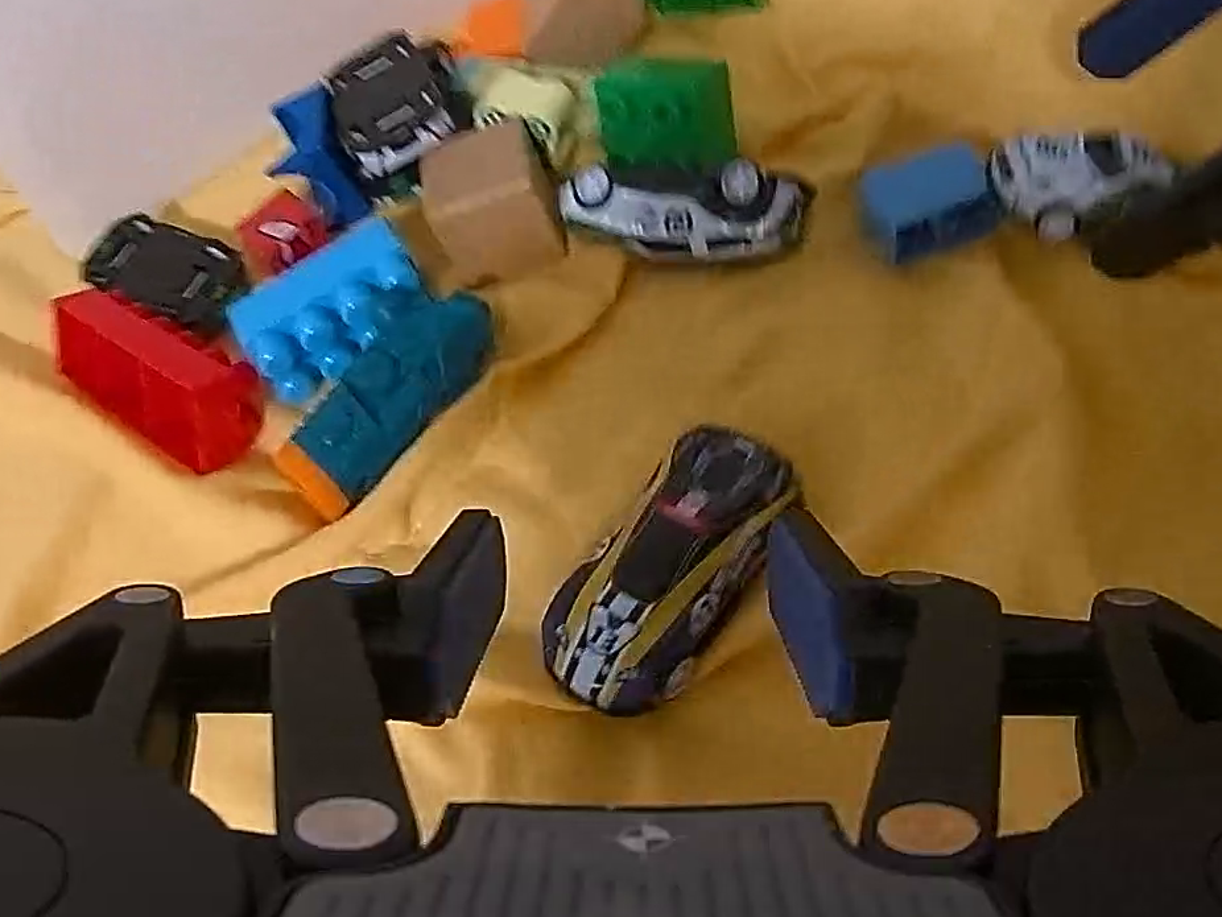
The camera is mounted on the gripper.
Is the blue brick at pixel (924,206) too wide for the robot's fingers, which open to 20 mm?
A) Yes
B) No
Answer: A) Yes
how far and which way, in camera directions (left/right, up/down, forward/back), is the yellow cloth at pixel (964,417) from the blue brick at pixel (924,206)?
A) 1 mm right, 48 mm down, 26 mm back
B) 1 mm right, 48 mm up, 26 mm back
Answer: A) 1 mm right, 48 mm down, 26 mm back
